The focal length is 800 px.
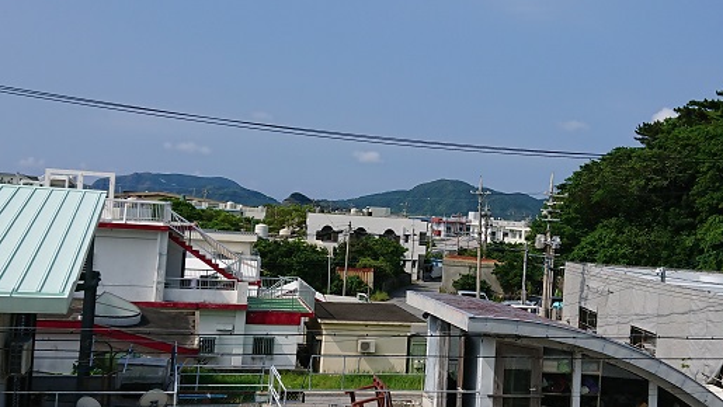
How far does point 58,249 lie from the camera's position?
1010cm

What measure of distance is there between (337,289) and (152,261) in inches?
1195

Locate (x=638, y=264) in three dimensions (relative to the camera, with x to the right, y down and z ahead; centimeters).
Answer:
(1443, 319, 4098)

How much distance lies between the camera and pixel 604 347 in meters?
10.7

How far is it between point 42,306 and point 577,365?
6.82 m

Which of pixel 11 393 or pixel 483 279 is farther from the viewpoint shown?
pixel 483 279

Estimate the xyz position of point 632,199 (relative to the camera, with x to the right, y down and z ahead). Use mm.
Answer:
(14980, -188, 43454)

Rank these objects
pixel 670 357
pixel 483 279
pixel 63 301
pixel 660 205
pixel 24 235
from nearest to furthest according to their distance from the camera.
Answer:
pixel 63 301 < pixel 24 235 < pixel 670 357 < pixel 660 205 < pixel 483 279

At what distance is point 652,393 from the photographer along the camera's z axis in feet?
35.9

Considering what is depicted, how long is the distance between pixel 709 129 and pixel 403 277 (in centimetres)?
3384

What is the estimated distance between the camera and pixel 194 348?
81.0 feet

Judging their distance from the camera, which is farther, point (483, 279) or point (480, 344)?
point (483, 279)

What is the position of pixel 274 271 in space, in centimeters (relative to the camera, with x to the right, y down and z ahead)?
(-608, 484, 5766)

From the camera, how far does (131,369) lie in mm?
13366

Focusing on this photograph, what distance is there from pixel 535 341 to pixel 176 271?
70.3ft

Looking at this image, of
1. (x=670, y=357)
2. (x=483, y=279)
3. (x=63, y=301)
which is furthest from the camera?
(x=483, y=279)

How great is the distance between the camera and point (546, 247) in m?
34.9

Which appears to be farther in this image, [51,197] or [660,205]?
[660,205]

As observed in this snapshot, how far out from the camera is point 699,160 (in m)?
39.3

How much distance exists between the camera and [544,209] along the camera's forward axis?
181ft

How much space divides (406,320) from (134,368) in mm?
17778

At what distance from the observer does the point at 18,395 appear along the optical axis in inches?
392

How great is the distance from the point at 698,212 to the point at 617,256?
469 centimetres
